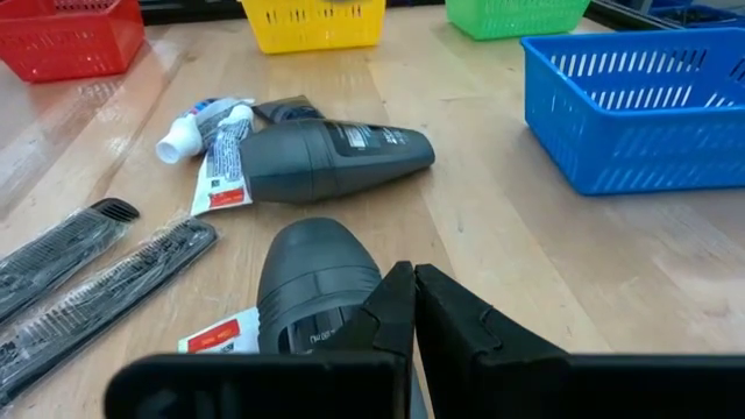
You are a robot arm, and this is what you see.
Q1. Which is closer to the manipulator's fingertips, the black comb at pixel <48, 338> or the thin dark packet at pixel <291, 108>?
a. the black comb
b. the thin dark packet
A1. a

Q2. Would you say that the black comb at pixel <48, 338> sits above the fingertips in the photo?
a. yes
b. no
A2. b

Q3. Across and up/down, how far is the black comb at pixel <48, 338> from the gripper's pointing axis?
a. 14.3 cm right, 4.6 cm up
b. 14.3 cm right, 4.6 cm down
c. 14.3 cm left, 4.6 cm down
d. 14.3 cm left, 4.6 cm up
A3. c

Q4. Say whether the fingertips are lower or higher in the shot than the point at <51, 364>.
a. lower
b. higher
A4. b

